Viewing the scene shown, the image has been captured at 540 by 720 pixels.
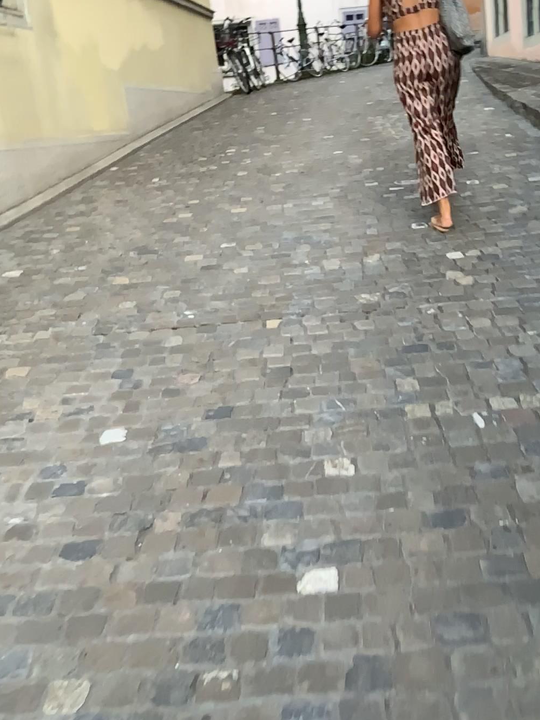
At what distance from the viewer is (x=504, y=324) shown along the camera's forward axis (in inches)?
131

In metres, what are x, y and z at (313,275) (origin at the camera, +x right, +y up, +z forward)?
(0.21, 0.41, 4.15)

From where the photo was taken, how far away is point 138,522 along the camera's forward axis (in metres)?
2.37

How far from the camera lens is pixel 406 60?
4.51m

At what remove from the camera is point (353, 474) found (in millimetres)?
2487

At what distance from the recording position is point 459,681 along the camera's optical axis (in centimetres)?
173

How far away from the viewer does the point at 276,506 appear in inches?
93.8

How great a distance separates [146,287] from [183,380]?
1184 millimetres

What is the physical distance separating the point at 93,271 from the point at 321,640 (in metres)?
3.12

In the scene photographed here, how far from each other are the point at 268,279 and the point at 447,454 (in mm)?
1849

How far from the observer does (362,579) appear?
6.74 ft

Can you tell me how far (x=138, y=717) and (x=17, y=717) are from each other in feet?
0.82

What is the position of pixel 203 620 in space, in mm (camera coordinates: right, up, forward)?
(-149, -585, 1983)

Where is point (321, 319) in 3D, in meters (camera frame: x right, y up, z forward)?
(0.21, 0.17, 3.60)

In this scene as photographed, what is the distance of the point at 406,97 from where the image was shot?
15.0ft

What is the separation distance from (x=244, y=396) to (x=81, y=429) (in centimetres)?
56

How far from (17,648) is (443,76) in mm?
3664

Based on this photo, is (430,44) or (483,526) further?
(430,44)

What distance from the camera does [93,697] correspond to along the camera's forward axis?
180 centimetres
